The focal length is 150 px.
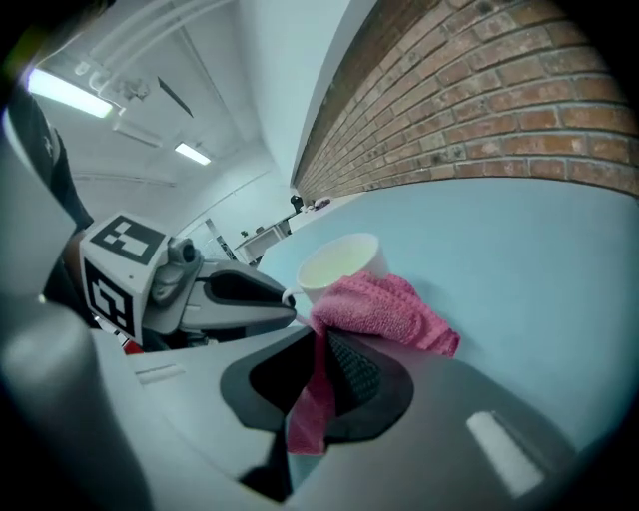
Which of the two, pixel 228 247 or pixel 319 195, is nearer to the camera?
pixel 319 195

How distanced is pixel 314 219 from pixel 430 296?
0.942 m

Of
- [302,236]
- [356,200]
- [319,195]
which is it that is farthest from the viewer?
[319,195]

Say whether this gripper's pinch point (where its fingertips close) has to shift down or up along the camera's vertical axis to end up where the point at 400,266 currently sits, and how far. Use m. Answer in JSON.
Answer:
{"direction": "up", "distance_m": 0.032}

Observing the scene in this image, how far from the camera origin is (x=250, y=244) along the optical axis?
419.1 cm

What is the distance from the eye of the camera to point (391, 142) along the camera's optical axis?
556 millimetres

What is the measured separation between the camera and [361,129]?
0.662 meters

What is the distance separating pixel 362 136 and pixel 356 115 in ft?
0.387

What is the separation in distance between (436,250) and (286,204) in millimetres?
4469

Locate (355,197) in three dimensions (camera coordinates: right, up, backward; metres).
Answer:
(0.228, 0.387, -0.993)

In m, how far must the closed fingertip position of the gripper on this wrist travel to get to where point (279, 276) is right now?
0.337

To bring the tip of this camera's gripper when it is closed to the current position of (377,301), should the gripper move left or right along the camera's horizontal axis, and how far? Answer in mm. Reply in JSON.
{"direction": "right", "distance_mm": 43}

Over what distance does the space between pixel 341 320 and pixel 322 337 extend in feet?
0.064

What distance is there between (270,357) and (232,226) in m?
4.952

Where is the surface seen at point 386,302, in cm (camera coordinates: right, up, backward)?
(4.1, -3.2, -9.1)

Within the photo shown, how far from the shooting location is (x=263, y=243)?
424.9cm

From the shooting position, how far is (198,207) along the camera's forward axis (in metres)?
3.742

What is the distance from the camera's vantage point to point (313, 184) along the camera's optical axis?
2.240 meters

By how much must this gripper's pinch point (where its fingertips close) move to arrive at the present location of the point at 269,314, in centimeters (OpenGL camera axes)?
(-4.1, -0.2, -1.9)

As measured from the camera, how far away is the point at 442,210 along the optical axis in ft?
0.950

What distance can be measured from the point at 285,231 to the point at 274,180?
154.8 centimetres

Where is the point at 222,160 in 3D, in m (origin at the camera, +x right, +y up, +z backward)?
(-3.017, 2.805, -3.638)

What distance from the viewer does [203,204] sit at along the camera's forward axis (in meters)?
3.772

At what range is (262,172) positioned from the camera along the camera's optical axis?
395.4 centimetres

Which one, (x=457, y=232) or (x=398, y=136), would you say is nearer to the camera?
(x=457, y=232)

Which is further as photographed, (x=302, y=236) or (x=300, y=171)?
(x=300, y=171)

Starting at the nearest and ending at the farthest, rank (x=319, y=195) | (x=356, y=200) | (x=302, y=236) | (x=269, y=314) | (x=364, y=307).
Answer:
(x=364, y=307) < (x=269, y=314) < (x=302, y=236) < (x=356, y=200) < (x=319, y=195)
